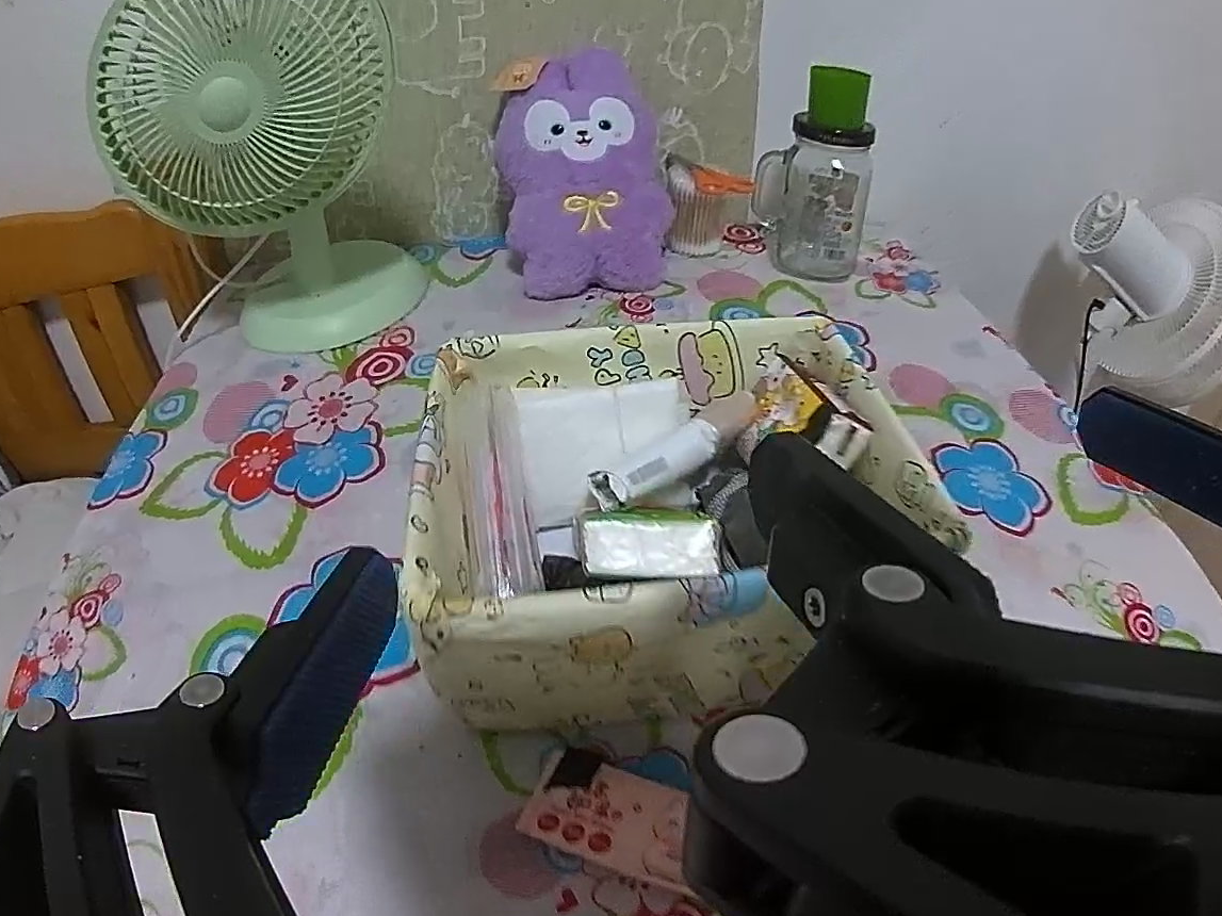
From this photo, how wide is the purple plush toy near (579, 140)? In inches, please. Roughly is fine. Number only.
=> 5
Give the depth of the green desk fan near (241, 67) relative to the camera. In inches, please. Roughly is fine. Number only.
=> 12
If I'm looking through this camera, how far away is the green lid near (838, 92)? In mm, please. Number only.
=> 483
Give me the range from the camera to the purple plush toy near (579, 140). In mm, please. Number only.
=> 512
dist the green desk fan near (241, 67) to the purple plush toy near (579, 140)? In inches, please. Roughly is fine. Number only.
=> 11
